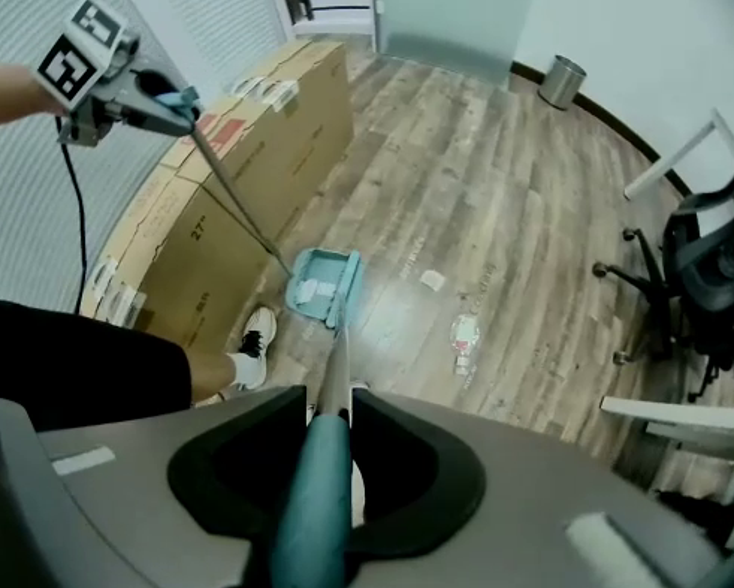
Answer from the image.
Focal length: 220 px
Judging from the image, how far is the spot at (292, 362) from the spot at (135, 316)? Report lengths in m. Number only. 0.509
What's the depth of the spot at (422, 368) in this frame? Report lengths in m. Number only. 0.739
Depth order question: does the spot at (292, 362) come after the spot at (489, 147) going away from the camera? No.
